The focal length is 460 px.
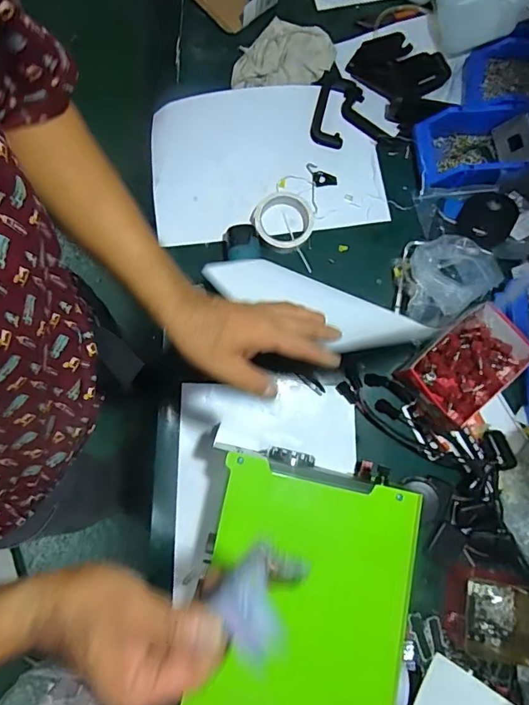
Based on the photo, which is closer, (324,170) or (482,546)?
(482,546)

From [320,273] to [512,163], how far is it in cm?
34.7

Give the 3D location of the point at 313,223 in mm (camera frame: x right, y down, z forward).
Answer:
(80, -218, 763)

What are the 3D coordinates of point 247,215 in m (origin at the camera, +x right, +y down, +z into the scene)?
(-0.029, -0.227, 0.745)

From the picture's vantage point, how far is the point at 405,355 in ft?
2.492

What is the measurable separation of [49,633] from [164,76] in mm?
1886

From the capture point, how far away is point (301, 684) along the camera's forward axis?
21.68 inches

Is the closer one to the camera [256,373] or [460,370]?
[256,373]

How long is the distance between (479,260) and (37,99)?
64.4 centimetres

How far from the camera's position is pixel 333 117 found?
78.6 cm

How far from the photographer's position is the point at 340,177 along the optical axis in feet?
2.563

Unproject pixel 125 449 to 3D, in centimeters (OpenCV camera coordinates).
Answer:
(-30.6, 20.9, 100.7)

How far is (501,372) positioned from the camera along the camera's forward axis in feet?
2.436

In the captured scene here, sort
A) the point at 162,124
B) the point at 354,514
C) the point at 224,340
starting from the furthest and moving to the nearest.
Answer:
1. the point at 162,124
2. the point at 354,514
3. the point at 224,340

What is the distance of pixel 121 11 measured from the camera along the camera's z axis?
1.601 m

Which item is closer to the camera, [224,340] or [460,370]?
[224,340]

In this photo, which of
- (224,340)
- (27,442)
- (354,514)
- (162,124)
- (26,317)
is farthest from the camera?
(162,124)

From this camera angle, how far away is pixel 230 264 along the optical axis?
653 mm

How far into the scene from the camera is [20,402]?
12.87 inches

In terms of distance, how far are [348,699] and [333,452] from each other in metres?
0.293

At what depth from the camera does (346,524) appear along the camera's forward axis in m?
0.586

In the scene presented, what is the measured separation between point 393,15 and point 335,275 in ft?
1.682

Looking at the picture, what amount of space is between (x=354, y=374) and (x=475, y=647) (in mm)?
405
